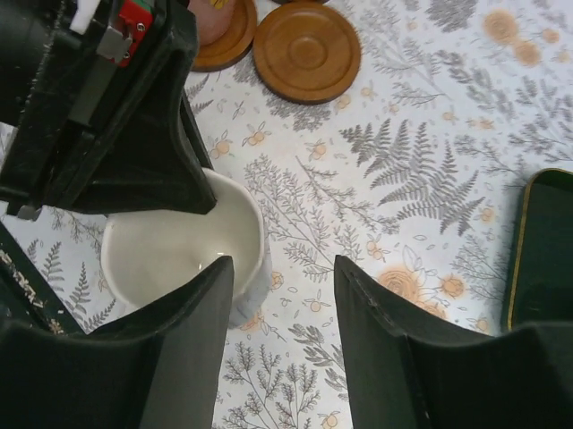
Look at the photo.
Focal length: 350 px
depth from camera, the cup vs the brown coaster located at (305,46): closer
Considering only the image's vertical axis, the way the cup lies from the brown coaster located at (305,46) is down.
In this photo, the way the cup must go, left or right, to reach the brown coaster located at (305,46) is right.
